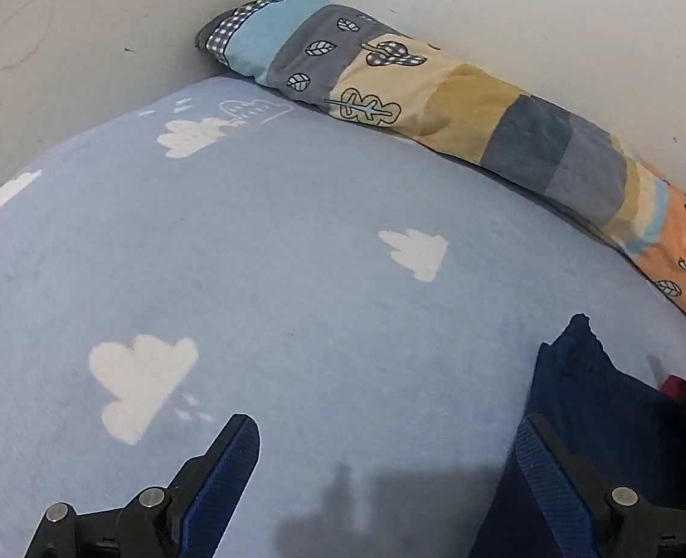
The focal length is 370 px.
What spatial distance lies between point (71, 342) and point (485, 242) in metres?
0.46

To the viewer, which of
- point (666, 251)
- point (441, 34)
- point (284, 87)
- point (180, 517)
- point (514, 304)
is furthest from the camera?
point (441, 34)

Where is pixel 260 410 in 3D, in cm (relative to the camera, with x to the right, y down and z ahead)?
(-6.0, 9.1, 24.9)

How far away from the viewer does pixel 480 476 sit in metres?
0.23

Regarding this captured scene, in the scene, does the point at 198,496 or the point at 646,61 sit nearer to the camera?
the point at 198,496

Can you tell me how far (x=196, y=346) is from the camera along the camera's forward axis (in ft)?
0.90

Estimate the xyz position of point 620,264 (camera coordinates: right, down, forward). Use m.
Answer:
(0.446, -0.036, 0.487)

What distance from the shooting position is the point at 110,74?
0.50 metres

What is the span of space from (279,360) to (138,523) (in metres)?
0.22

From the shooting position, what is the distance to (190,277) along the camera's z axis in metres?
0.32

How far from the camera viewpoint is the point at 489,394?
28.5cm

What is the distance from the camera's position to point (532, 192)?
21.42 inches

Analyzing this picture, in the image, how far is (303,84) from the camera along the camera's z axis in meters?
0.59

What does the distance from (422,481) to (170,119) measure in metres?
0.61

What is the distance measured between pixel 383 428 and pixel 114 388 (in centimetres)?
20.5

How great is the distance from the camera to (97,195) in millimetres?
379

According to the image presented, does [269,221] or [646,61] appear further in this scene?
[646,61]

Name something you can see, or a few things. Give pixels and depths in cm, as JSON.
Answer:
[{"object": "trousers", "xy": [626, 427], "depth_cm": 25.7}, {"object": "long patchwork bolster", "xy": [513, 124], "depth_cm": 49.7}]
